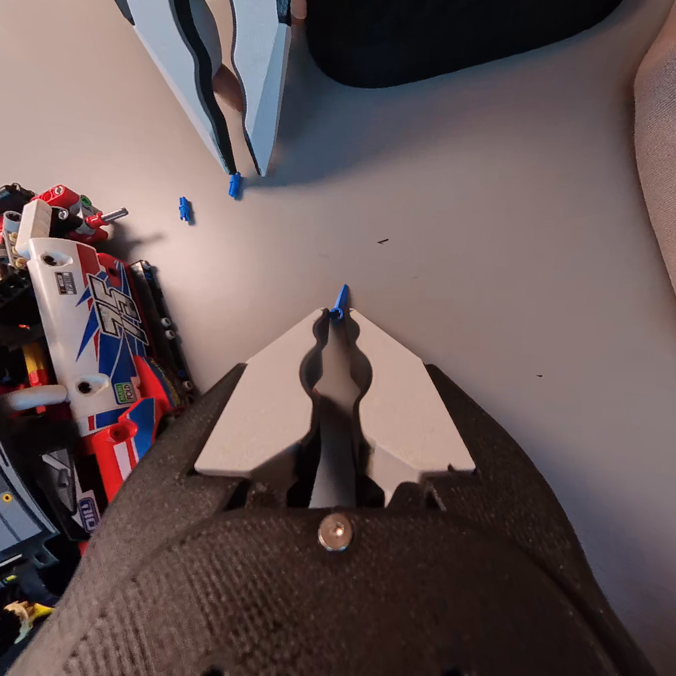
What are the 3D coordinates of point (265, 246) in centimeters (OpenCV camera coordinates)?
(-4.3, -5.4, 16.9)

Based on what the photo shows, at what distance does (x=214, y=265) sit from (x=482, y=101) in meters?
0.183

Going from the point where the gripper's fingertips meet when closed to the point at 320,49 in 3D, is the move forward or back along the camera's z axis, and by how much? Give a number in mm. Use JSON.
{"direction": "forward", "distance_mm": 19}

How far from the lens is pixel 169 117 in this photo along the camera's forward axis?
19.1 cm

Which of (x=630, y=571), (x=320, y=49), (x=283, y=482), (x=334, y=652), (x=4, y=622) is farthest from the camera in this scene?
(x=320, y=49)

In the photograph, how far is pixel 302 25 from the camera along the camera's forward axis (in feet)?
0.616

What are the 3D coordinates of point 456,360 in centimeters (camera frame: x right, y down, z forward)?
(6.1, 1.2, 14.5)

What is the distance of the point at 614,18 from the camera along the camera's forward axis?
0.524 feet

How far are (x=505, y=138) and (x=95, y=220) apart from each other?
238 mm

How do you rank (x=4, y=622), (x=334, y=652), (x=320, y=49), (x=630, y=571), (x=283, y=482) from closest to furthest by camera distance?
(x=334, y=652) < (x=283, y=482) < (x=4, y=622) < (x=630, y=571) < (x=320, y=49)

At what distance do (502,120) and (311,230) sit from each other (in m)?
0.124

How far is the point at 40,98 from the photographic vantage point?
0.684 feet

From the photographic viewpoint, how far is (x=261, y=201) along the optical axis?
0.569 feet

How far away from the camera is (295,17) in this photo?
131 mm

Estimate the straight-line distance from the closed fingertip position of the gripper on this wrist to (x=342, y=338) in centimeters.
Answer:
1.5

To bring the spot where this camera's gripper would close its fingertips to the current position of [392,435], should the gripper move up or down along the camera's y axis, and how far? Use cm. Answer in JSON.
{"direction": "down", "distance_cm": 3.9}

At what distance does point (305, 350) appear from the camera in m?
0.102

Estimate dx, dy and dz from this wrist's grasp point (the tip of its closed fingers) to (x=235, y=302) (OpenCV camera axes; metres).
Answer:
(-0.060, -0.007, 0.013)

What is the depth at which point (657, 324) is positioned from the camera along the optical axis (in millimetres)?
135

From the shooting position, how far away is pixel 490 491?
0.060 m

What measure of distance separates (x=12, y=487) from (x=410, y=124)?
243 mm

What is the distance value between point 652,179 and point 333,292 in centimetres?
16.8

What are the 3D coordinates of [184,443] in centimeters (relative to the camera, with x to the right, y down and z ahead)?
(-3.7, 2.6, 6.9)

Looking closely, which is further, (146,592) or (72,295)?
(72,295)

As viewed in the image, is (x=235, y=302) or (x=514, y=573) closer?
(x=514, y=573)

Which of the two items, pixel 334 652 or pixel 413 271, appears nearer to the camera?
pixel 334 652

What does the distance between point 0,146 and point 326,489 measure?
329mm
